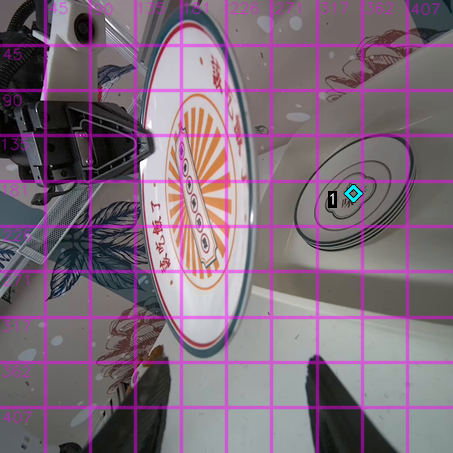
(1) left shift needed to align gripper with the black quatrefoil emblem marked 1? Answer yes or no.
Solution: No
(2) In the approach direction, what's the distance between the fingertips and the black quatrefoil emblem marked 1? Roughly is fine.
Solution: Roughly 283 mm
